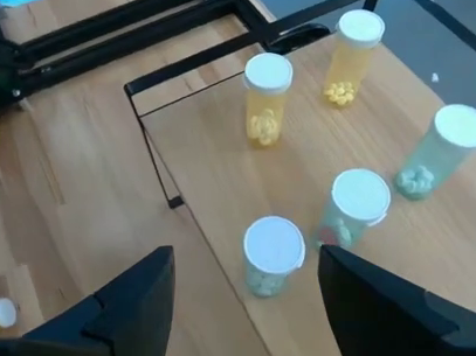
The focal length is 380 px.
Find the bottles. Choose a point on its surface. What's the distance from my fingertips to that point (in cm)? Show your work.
Where the fingertips would meet: pixel (253, 259), depth: about 10.9 cm
Bottles: pixel (270, 256), depth: about 16.1 cm
Forward = object depth - fingertip depth = 16.1 - 10.9 = 5.2 cm
Right of the fingertips: about 1.2 cm
Down from the fingertips: about 0.8 cm
Distance = sqrt(forward^2 + right^2 + down^2) = sqrt(5.2^2 + 1.2^2 + 0.8^2) = 5.4 cm
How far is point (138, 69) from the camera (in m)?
0.495
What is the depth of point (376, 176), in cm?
17.5
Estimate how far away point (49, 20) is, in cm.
54.4
